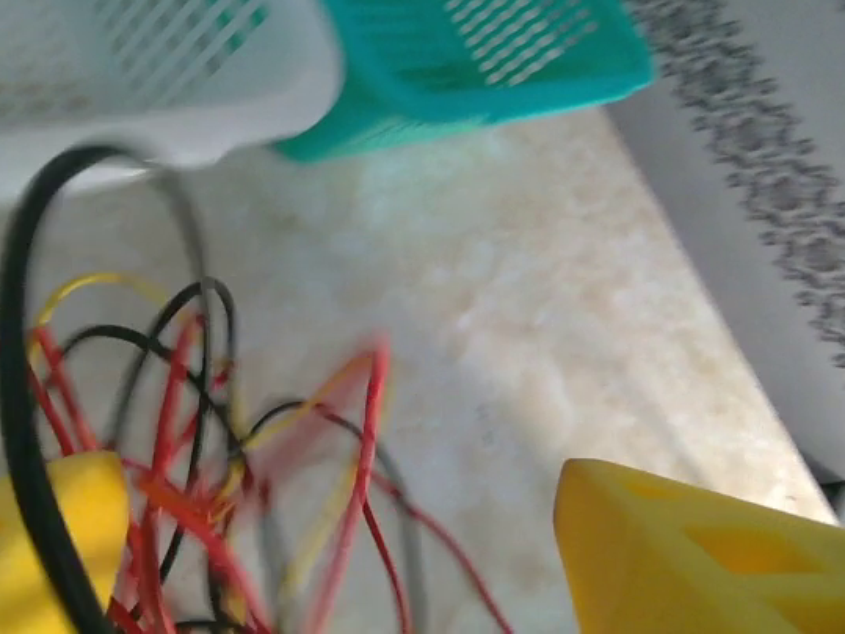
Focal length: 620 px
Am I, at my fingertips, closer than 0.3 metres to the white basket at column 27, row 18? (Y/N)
Y.
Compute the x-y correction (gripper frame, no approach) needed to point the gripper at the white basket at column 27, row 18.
It's 0.136 metres left and 0.051 metres up in the gripper's frame.
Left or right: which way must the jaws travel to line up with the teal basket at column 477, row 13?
The answer is right.
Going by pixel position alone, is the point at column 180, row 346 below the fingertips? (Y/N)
N.
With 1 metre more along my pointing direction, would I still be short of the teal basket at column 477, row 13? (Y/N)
N.
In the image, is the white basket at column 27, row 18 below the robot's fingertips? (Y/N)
N.
